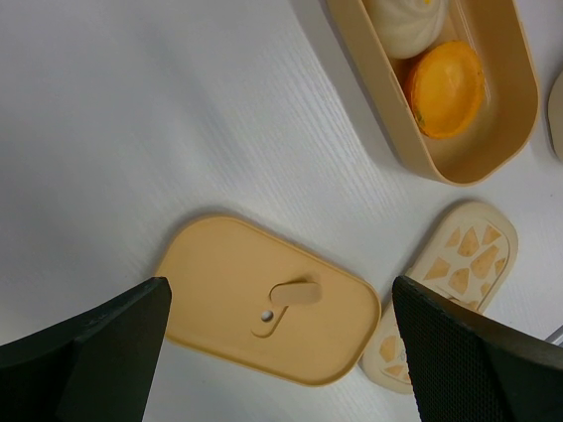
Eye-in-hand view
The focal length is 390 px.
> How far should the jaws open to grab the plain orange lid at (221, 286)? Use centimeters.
Around 10.4 centimeters across.
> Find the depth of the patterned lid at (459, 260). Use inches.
The camera is 13.4 inches from the patterned lid at (459, 260).
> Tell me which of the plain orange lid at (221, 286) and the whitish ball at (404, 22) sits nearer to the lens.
The whitish ball is in front.
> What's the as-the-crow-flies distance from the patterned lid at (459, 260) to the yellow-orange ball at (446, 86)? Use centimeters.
15.2 centimeters or so.
